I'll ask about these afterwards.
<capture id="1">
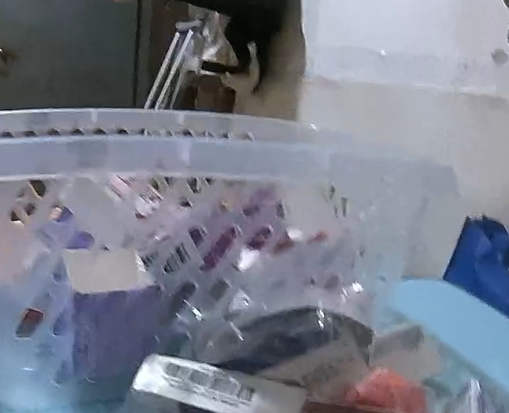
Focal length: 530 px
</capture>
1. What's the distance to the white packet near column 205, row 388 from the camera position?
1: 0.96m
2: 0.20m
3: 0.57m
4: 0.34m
2
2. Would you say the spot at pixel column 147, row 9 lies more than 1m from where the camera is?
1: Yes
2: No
1
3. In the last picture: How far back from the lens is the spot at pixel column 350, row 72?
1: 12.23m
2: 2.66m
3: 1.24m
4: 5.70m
3
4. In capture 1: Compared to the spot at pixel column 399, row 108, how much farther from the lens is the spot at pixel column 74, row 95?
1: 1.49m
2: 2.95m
1
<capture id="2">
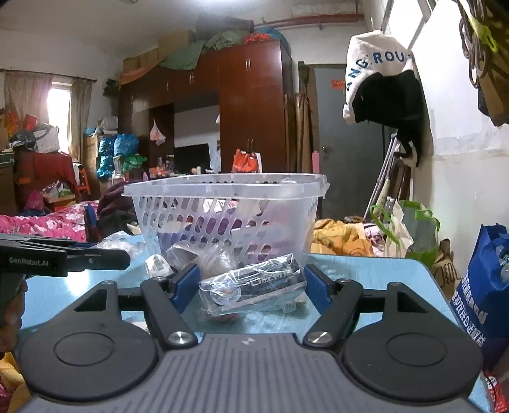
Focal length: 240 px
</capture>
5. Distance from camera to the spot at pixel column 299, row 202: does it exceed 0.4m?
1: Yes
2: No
2
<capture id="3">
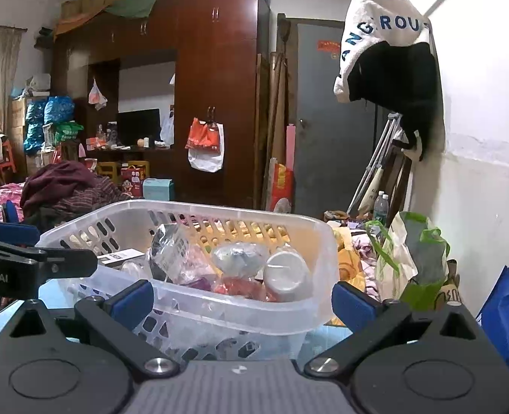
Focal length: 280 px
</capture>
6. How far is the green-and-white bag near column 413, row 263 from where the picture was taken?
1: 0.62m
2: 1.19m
1
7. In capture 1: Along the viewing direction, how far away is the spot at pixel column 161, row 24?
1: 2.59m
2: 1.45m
1
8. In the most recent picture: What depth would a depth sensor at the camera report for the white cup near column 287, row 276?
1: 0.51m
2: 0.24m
2
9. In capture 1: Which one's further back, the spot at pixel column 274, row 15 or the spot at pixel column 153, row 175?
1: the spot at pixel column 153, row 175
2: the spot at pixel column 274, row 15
2
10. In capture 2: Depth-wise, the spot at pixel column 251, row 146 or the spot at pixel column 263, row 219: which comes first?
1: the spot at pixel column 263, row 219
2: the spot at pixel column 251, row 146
1
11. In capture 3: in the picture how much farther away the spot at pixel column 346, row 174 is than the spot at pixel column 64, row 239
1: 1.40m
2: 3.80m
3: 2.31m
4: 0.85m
3
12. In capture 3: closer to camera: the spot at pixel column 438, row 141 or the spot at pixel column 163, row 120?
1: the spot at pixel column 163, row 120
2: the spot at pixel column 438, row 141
2
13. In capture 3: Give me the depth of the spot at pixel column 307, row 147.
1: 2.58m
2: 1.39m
1
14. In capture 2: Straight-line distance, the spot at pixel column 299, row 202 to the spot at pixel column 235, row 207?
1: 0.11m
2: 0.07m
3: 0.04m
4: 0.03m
2
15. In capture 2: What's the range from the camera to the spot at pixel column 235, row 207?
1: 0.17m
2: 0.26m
2
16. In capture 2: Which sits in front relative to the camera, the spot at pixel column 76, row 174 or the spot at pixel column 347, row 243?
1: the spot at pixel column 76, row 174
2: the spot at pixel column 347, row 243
2
